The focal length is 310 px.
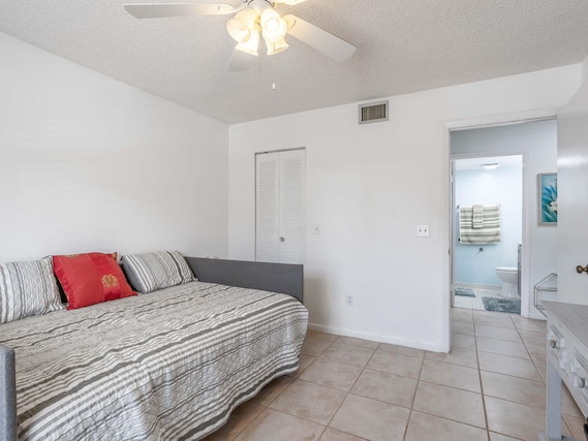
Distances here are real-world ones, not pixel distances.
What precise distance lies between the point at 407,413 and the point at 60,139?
9.94 ft

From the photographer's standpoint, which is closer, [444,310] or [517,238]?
[444,310]

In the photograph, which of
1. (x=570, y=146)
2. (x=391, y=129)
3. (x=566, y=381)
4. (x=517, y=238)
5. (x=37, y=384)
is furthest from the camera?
(x=517, y=238)

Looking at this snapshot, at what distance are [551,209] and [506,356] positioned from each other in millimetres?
2114

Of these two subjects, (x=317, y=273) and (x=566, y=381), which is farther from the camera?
(x=317, y=273)

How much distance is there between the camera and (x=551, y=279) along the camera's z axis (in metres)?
3.83

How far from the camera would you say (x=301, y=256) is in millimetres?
3615

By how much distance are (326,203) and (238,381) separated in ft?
6.80

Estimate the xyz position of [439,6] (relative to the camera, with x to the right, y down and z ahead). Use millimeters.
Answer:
(821, -1207, 1789)

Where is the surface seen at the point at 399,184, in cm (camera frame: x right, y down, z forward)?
(102, -35, 306)

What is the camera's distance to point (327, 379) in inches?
92.9

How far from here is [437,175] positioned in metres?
2.90

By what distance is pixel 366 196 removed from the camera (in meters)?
3.21

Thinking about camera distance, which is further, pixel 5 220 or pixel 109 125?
pixel 109 125

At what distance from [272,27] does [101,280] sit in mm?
1984

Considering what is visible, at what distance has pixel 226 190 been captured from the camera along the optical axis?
4022mm

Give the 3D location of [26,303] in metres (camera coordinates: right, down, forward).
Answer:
(-1.59, 0.49, 1.85)

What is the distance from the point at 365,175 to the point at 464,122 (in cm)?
97

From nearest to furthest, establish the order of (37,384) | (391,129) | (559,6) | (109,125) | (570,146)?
(37,384) < (559,6) < (570,146) < (109,125) < (391,129)

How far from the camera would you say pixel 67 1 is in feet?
5.63

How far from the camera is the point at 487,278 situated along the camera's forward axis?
586cm

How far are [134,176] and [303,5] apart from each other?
6.60 ft

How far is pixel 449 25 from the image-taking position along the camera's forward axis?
1.96 meters
